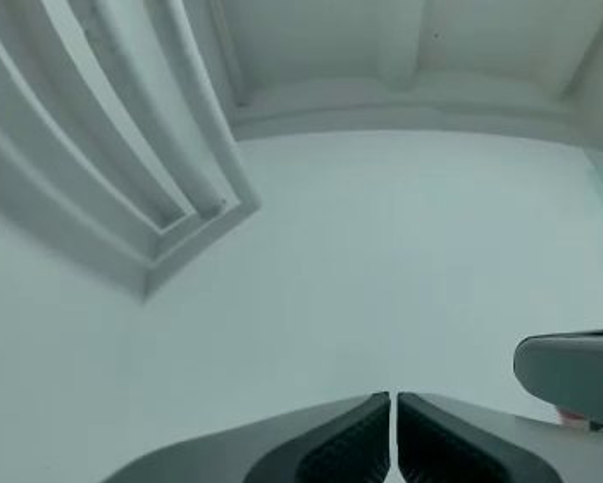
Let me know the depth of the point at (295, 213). Approximately 1312 millimetres
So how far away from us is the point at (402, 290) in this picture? Approximately 969 millimetres
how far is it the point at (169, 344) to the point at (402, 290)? Approximately 1020 millimetres
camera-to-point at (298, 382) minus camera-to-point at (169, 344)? Approximately -215 millimetres
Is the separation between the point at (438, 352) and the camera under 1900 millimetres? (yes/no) Yes
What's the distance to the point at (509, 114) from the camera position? Approximately 1699 millimetres
